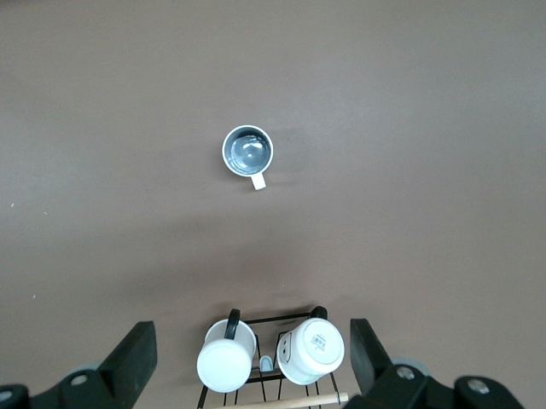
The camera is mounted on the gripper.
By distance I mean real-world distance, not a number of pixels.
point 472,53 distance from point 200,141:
533 mm
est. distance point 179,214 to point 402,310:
488 mm
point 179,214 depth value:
638 mm
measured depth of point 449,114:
624 mm
